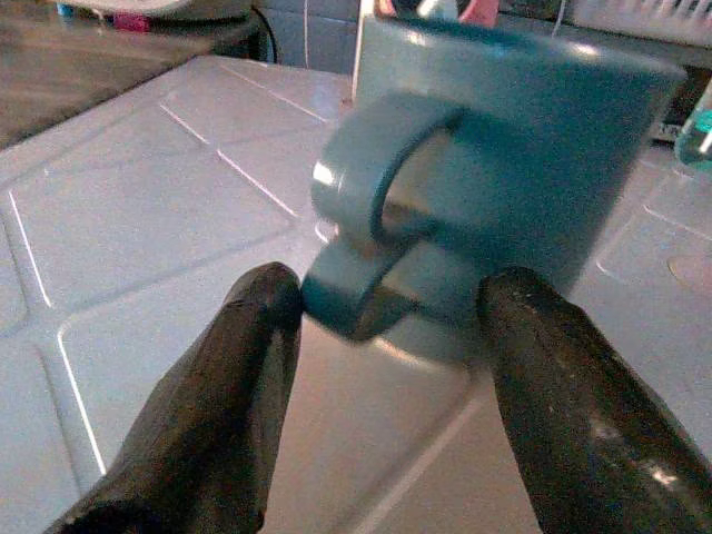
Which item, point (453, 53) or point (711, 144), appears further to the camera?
point (711, 144)

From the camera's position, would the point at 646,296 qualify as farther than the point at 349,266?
Yes

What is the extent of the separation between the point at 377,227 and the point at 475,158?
3.0cm

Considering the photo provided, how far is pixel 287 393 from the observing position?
0.286 ft

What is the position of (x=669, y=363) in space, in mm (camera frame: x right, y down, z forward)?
(112, 37, 160)

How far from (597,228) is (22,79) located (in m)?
0.434

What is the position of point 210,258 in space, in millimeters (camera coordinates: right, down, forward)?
(-59, -1, 184)

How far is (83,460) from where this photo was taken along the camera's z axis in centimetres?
10.5

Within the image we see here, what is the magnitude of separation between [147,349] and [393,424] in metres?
0.078

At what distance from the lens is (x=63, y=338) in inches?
5.44

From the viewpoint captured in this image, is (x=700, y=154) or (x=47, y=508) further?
(x=700, y=154)

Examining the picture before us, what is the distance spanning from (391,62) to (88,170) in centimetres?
20.3

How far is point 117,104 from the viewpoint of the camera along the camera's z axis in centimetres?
33.8

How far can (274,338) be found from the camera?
0.242ft

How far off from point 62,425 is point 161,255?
0.082 meters

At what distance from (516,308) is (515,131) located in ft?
0.131

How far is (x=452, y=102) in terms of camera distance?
96 mm

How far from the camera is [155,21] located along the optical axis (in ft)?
1.915

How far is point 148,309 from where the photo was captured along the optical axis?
0.506 feet

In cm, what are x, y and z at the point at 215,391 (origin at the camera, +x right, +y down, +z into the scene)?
(-1.9, 1.8, 6.1)

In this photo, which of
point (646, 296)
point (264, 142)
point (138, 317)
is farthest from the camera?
point (264, 142)

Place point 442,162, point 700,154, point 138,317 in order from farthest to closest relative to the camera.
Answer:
point 700,154
point 138,317
point 442,162

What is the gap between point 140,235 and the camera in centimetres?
19.1
